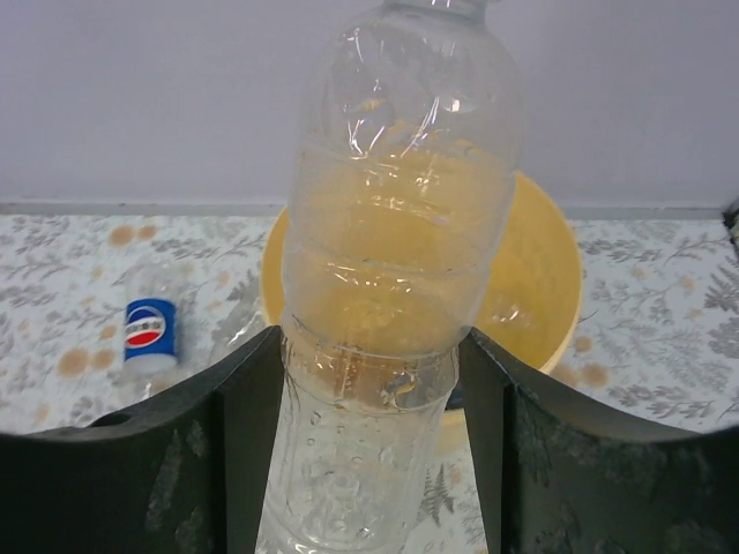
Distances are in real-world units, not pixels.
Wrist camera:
The vector from point 45,62 to point 61,118 has a length of 8.6 cm.
The range offset of point 90,85 beyond point 591,516 is 46.8 cm.
Going straight from point 102,388 to point 90,85 covers 36.7 cm.
